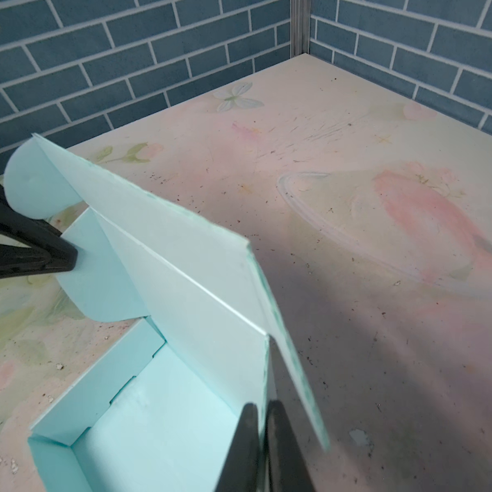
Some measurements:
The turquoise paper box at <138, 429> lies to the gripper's left.
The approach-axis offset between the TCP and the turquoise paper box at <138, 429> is 3 inches.
